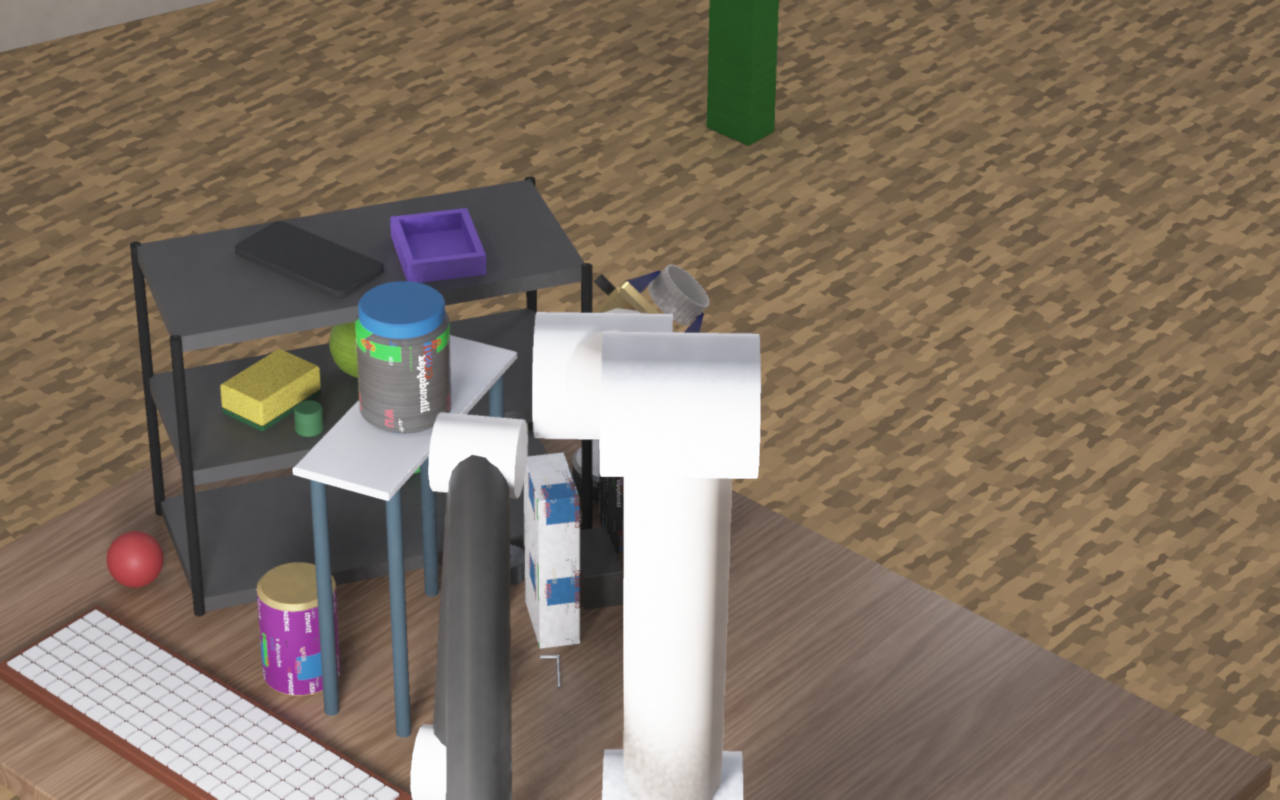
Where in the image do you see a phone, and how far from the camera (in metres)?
(309, 259), 3.011 metres

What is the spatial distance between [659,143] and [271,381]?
92.63 inches

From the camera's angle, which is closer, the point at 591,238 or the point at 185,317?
the point at 185,317

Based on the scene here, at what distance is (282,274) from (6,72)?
2697 millimetres

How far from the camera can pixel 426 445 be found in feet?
9.226

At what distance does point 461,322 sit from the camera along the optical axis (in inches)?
126.77

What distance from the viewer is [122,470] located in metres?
4.517

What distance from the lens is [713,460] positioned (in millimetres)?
2269

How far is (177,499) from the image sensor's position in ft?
10.553

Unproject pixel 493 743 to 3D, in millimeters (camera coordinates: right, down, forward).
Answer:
(-112, 262, 2383)

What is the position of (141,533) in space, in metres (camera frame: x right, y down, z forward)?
(-0.495, 0.133, 3.103)

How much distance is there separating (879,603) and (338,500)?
22.38 inches

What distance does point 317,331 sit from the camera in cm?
483.4

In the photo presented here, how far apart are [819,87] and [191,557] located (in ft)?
8.806

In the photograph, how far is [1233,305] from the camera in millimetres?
4919

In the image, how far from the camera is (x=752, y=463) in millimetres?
2271

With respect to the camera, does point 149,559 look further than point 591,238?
No

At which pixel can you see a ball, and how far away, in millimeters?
(135, 559), 3083 millimeters

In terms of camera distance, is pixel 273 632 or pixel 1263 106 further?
pixel 1263 106
